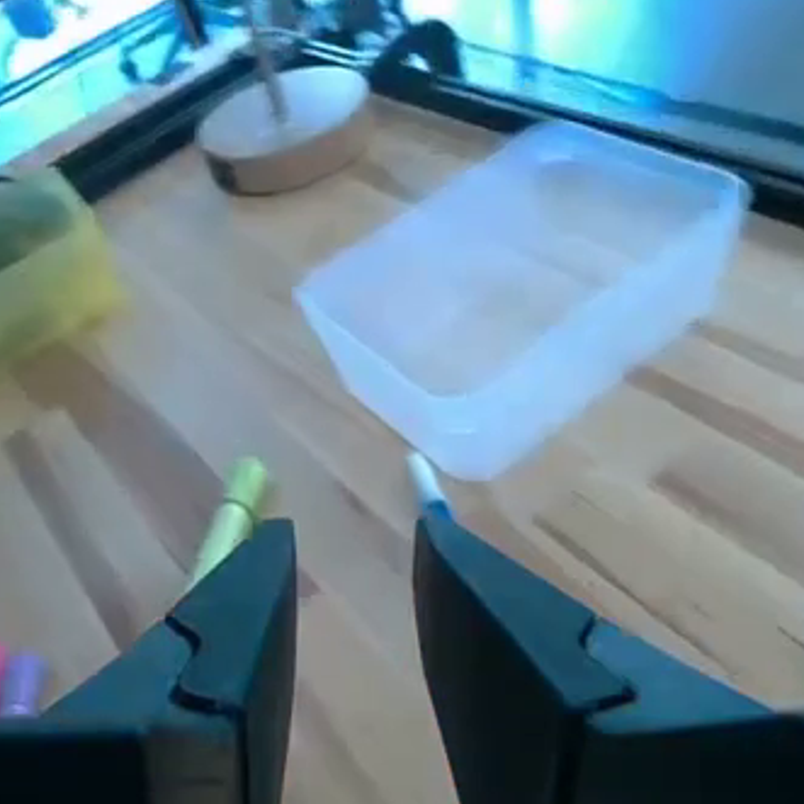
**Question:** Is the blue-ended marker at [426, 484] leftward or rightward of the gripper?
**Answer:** right

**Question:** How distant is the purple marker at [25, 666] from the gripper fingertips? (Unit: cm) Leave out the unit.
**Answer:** 29.1

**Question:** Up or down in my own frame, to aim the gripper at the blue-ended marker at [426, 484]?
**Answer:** down

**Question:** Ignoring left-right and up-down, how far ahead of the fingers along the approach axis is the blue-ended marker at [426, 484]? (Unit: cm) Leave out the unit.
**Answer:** 23.2

